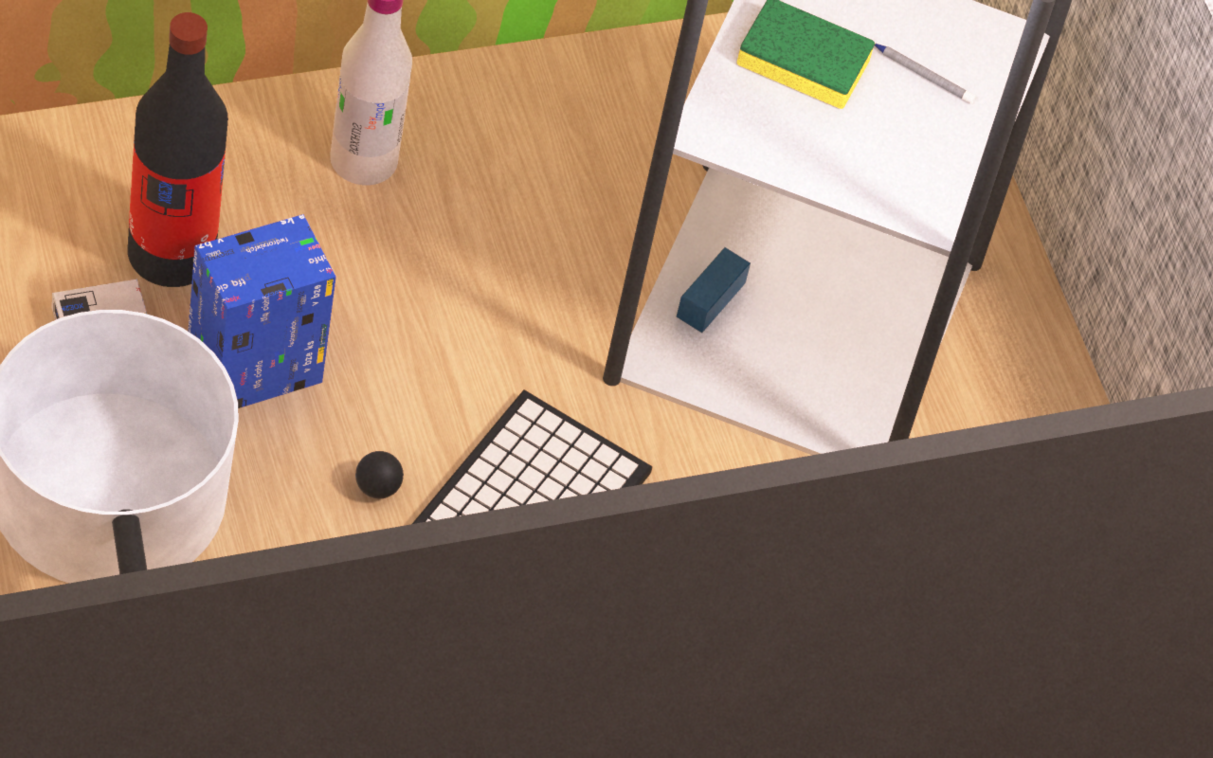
### How far does the camera sit from the block located at 713,290, in metres? Answer in a sentence.
Judging by eye, the block located at 713,290 is 3.57 metres from the camera.

### Give the depth of the pen located at 926,73 relative to the camera. Use metres. Answer in a sentence.
The pen located at 926,73 lies at roughly 3.35 metres from the camera.

### Distance between the pen located at 926,73 and the sponge located at 805,52 please
Use metres. Answer in a sentence.
Taking depth into account, the pen located at 926,73 and the sponge located at 805,52 are 0.10 metres apart.

### What depth would a depth sensor at the camera report for the sponge located at 805,52, in metres? Answer in a sentence.
The sponge located at 805,52 sits 3.33 metres from the camera.

### Say the depth of the point at 1200,406. Use metres. Answer in a sentence.
The point at 1200,406 sits 2.95 metres from the camera.

### what depth is the bottle located at 177,161 at
Use metres. Answer in a sentence.
From where the picture was taken, the bottle located at 177,161 is about 3.40 metres away.

